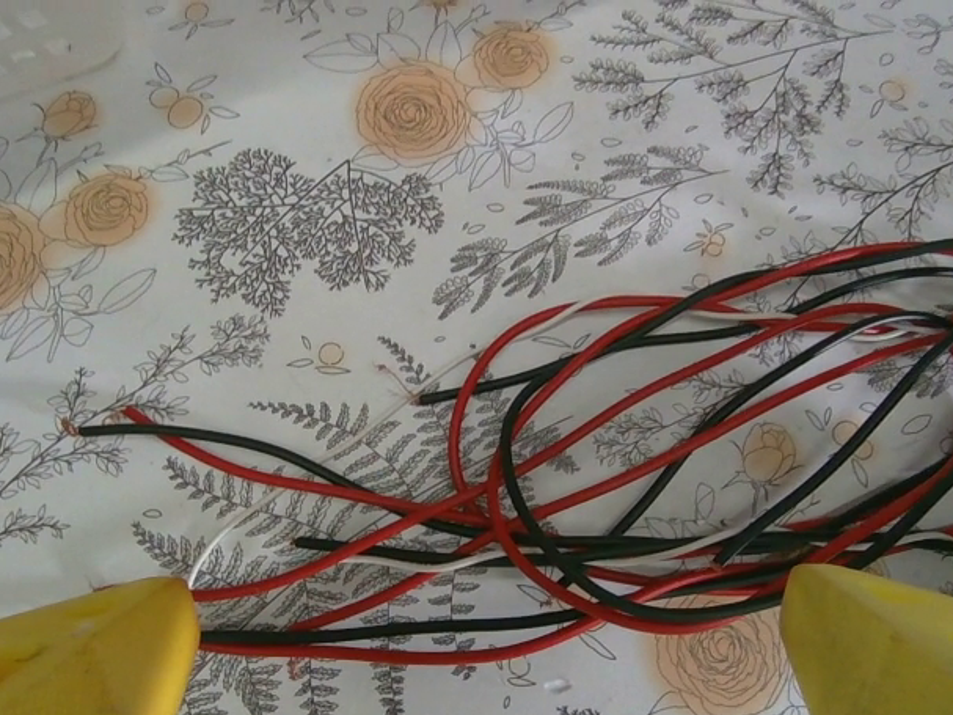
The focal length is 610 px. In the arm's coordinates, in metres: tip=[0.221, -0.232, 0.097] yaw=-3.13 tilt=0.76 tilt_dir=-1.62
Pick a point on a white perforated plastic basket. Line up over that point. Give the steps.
White perforated plastic basket: pixel (25, 43)
Spot straight below the gripper: (470, 587)
Gap right in the picture ≈ -0.150 m
Gap up in the picture ≈ 0.179 m
Picture right, in the arm's axes = (cos(yaw), sin(yaw)) = (cos(-3.13), sin(-3.13)) = (-1.000, -0.012)
Picture up, in the arm's axes = (-sin(yaw), cos(yaw)) = (0.012, -1.000)
Move = gap right * picture right + gap up * picture up = -0.150 * (-1.000, -0.012) + 0.179 * (0.012, -1.000) = (0.152, -0.177) m
Goal = tip + move = (0.221, -0.232) + (0.152, -0.177) = (0.373, -0.409) m
Length of the move = sqrt(0.152^2 + (-0.177)^2) = 0.233 m
Lined up already (within 0.02 m)? 0.233 >= 0.02, so no
